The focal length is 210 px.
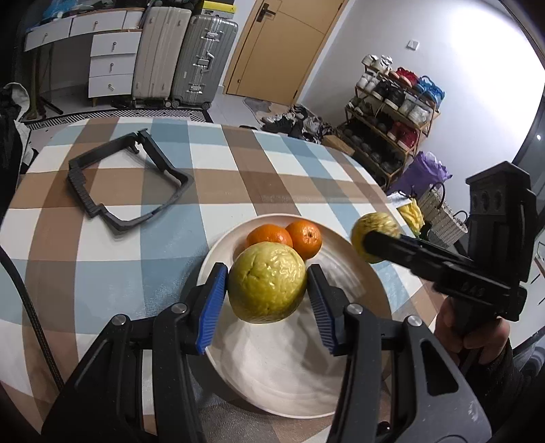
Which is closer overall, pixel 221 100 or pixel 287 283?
pixel 287 283

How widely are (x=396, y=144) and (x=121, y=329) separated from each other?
5.202 ft

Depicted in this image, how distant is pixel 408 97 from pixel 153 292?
1.671m

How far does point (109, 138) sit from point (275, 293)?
0.314 m

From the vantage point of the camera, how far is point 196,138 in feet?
1.011

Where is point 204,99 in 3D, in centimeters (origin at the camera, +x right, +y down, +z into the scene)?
(-46.9, -84.9, 135.0)

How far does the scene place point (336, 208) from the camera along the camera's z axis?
321 mm

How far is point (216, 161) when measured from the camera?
28.8cm

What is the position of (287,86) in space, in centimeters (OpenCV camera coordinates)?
(23.8, -145.0, 208.0)

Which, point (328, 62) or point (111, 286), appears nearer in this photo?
point (111, 286)

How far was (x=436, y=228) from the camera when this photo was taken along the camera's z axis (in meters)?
0.809

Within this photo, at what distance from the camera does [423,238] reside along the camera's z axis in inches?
29.92

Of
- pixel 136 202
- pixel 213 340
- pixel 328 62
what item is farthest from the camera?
pixel 328 62

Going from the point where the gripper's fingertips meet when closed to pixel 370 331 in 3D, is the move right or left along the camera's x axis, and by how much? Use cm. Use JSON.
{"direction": "right", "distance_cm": 3.7}

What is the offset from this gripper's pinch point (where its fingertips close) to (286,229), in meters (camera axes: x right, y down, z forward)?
(0.019, -0.019, 0.074)

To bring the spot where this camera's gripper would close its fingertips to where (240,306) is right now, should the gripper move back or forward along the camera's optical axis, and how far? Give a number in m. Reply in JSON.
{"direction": "back", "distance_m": 0.032}

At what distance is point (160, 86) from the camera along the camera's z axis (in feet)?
3.666

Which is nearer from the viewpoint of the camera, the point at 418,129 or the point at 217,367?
the point at 217,367

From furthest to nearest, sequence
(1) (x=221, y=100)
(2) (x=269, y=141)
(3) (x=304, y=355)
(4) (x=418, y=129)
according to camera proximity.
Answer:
(1) (x=221, y=100) > (4) (x=418, y=129) > (2) (x=269, y=141) > (3) (x=304, y=355)

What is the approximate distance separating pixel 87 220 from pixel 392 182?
162.8cm

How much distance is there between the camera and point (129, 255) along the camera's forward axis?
152 mm

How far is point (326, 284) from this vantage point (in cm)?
8.9

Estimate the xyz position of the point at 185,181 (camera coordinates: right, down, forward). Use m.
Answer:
(-0.087, -0.034, 0.210)

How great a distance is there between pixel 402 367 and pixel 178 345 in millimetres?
76

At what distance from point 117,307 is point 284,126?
5.257ft

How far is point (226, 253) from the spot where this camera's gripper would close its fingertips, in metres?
0.054

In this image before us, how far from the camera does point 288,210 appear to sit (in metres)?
0.272
